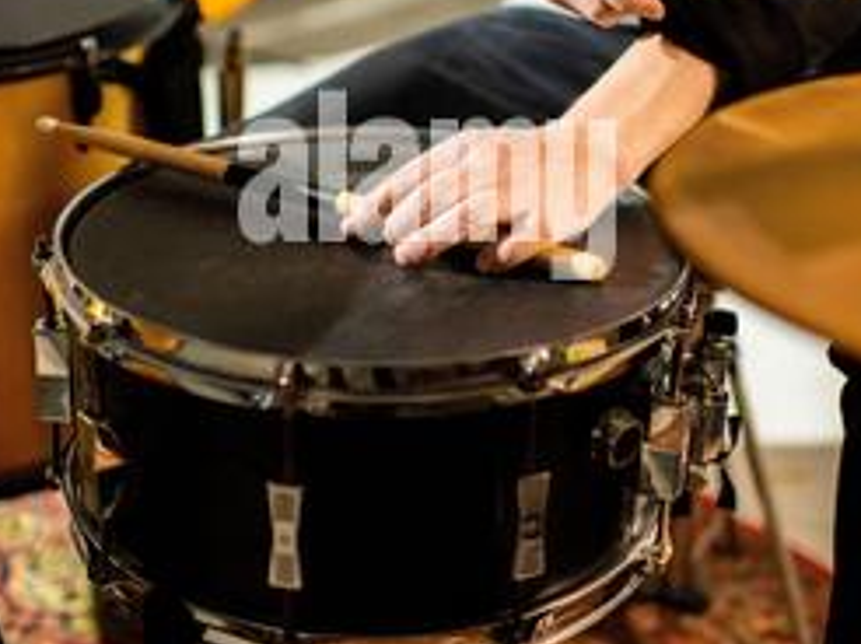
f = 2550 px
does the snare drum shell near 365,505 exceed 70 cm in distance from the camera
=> yes
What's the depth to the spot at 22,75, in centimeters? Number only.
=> 182.6
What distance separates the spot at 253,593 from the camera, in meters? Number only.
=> 1.499
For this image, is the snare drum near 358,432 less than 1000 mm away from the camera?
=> no
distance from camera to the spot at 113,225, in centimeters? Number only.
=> 160.5
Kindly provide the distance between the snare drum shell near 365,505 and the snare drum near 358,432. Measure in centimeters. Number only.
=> 4.9
